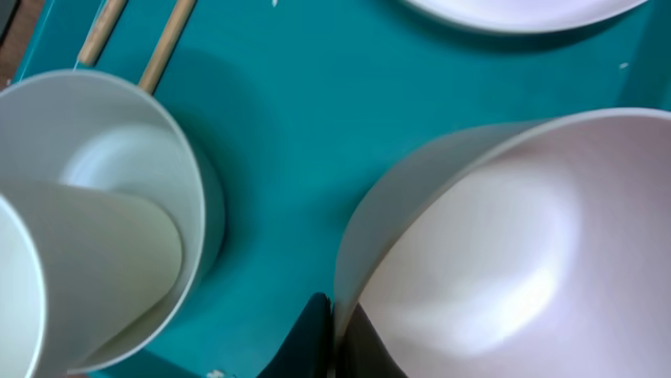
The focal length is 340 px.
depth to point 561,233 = 5 inches
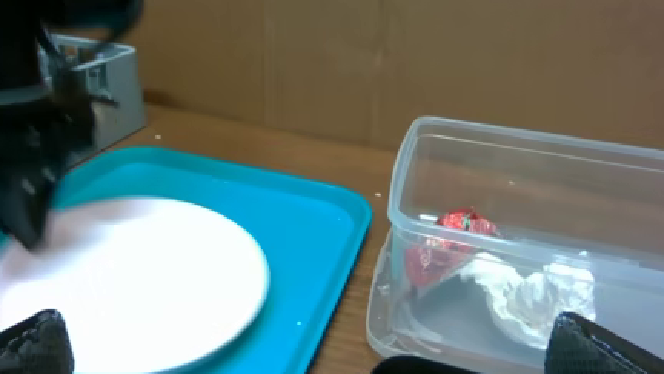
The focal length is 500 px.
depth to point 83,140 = 13 inches
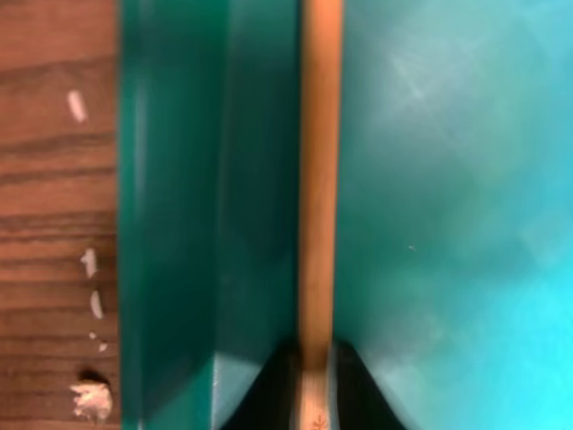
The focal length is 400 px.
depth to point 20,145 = 4 inches
